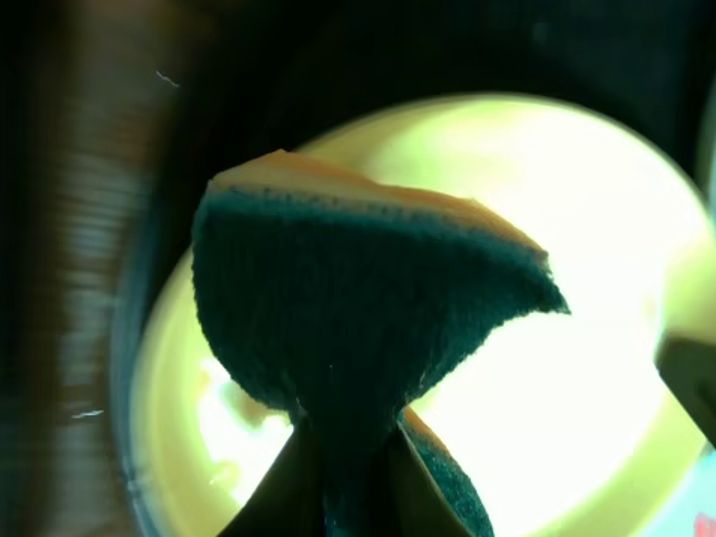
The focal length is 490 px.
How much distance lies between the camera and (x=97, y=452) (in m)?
0.152

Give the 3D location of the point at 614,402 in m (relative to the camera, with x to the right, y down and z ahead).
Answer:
(0.091, 0.048, 0.174)

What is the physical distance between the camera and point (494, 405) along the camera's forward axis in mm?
170

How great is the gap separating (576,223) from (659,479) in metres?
0.102

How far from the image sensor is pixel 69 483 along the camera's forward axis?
153mm

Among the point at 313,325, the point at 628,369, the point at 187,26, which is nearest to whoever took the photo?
the point at 313,325

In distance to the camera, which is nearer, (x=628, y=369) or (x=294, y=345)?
(x=294, y=345)

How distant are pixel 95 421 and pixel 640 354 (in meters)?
0.180

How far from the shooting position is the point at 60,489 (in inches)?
6.03

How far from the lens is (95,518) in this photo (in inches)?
6.24

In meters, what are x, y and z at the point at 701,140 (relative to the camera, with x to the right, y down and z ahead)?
(0.108, -0.040, 0.154)

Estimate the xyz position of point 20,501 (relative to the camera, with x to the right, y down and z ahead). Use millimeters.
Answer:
(-108, 74, 151)

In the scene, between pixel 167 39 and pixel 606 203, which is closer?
pixel 167 39

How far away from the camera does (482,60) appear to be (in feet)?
0.445

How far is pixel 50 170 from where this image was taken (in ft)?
0.408

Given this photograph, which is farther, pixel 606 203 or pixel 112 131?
pixel 606 203

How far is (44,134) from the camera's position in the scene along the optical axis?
12.1 cm

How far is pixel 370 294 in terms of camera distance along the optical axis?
76mm

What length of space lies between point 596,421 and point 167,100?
17.5cm

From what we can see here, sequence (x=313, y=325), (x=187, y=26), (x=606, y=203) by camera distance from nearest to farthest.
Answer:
(x=313, y=325), (x=187, y=26), (x=606, y=203)

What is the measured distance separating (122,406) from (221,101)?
97 mm

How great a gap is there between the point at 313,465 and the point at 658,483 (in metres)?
0.161

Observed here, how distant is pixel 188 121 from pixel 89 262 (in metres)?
0.048
